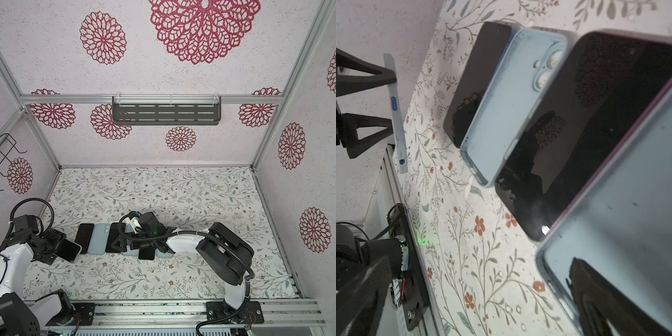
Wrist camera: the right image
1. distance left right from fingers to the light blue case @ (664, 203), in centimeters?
10.2 cm to the right.
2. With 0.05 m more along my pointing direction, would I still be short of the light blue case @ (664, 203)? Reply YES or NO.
NO.
